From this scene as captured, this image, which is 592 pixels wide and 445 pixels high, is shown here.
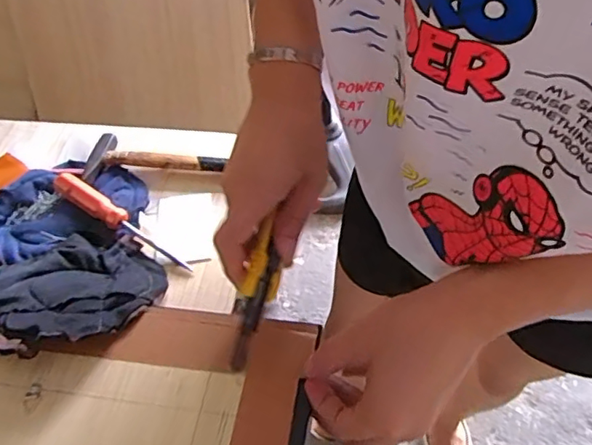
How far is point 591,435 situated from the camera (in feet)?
3.630

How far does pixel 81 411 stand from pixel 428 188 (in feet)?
0.952

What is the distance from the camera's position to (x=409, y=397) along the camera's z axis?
33.1cm

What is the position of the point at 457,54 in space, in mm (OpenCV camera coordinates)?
(68, -71, 223)

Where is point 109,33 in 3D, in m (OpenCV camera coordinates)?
(-0.370, -0.378, 1.084)

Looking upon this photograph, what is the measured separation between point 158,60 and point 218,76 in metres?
0.127

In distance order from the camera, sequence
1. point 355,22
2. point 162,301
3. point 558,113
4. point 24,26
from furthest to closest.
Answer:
point 24,26, point 162,301, point 355,22, point 558,113

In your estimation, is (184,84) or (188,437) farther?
(184,84)

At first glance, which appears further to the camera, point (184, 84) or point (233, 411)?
point (184, 84)

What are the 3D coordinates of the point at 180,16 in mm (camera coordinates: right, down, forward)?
(-227, -409, 1069)

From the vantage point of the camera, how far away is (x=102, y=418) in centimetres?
40.3

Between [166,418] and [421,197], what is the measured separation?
0.776ft

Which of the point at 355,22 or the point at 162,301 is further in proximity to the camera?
the point at 162,301

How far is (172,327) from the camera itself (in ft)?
1.451

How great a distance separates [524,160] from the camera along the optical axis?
0.257 m

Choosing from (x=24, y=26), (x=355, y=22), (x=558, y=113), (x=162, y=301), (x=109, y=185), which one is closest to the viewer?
(x=558, y=113)

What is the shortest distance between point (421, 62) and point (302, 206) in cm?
17.0

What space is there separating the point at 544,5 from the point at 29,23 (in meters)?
1.119

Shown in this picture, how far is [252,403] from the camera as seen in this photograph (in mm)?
401

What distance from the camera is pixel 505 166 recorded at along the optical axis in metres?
0.269

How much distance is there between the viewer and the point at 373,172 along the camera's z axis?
43.0 centimetres

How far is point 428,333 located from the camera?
1.101ft

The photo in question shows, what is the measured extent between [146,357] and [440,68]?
312 mm
